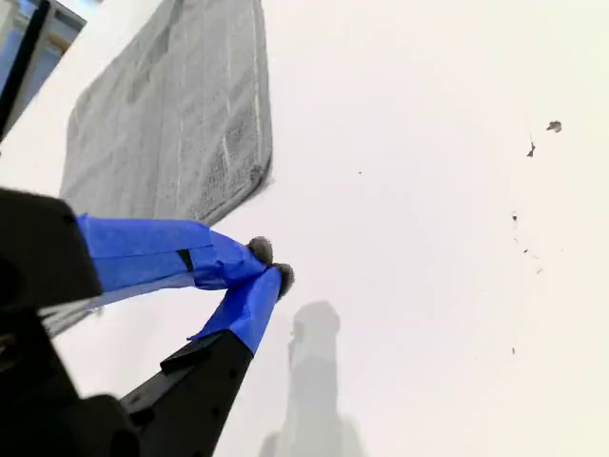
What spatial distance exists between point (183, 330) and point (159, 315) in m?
0.029

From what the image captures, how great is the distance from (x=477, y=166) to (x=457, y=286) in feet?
0.134

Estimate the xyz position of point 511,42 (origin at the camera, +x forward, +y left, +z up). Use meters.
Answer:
(0.151, -0.071, 0.065)

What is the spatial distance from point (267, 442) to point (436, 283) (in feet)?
0.281

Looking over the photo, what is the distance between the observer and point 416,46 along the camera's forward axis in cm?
18.1

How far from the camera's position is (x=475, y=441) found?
114mm

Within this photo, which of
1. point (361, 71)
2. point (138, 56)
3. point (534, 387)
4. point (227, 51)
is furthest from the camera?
point (138, 56)

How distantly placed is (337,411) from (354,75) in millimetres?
144

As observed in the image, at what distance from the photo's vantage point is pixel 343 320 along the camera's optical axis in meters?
0.156

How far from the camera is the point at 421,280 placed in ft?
0.462

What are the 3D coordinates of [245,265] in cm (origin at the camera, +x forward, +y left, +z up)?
(12.1, 1.8, -1.0)

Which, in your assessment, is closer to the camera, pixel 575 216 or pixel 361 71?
pixel 575 216

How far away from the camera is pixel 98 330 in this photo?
0.932 ft

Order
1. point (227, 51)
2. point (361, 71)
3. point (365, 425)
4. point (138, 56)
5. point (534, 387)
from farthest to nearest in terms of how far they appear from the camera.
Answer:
1. point (138, 56)
2. point (227, 51)
3. point (361, 71)
4. point (365, 425)
5. point (534, 387)

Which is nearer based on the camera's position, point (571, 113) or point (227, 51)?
point (571, 113)

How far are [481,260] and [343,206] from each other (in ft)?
0.204

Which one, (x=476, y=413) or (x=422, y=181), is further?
(x=422, y=181)

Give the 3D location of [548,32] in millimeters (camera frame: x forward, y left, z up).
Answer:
(142, -80, 64)

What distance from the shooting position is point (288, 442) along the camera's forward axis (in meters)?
0.153

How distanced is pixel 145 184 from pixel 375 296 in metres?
0.223

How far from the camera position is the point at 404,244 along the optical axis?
0.492 feet

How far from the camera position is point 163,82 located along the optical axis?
0.357 m

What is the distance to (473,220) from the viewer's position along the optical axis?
5.37 inches
